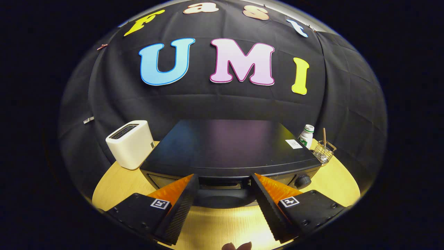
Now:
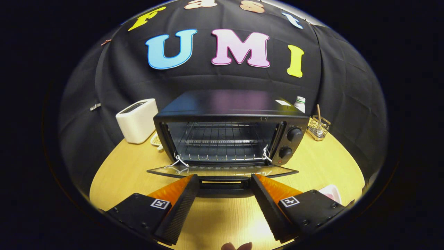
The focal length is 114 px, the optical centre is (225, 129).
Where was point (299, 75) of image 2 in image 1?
[304, 92]
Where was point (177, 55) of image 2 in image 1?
[172, 70]
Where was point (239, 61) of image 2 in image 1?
[241, 79]
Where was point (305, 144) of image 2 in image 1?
hidden
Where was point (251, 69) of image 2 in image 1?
[254, 87]
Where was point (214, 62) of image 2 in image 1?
[213, 80]
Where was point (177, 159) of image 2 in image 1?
hidden
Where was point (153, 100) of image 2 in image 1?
[145, 122]
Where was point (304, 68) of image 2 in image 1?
[309, 84]
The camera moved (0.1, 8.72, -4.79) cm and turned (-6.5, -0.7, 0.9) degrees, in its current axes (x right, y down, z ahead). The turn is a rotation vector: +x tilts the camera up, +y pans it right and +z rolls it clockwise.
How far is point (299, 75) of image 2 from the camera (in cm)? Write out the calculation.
In image 1: (304, 92)
Lens distortion: too large to triangulate
Estimated depth ≈ 60.5 cm
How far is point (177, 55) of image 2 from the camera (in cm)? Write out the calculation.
In image 1: (172, 70)
Lens distortion: too large to triangulate
Estimated depth ≈ 47.0 cm
